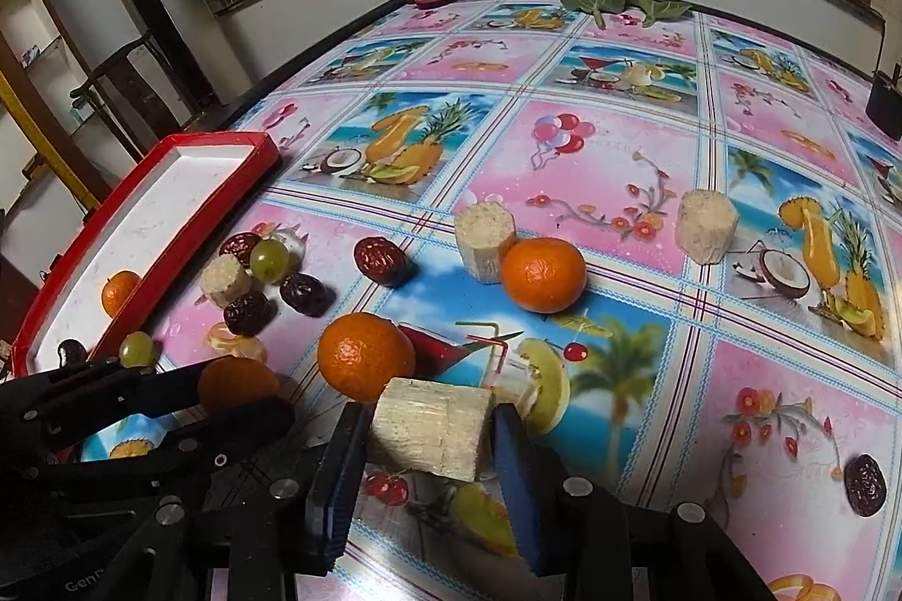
**7 cm of clearance, enough for the pale cut block @ x=429, y=425? True or false?**
True.

**Of the two, the pale cut block @ x=429, y=425 and the green grape @ x=269, y=260, which is closest to the camera?**
The pale cut block.

**Tell me how far it is between the pale cut block @ x=429, y=425 and the green grape @ x=269, y=260. Measure in cm.**
13.9 cm.

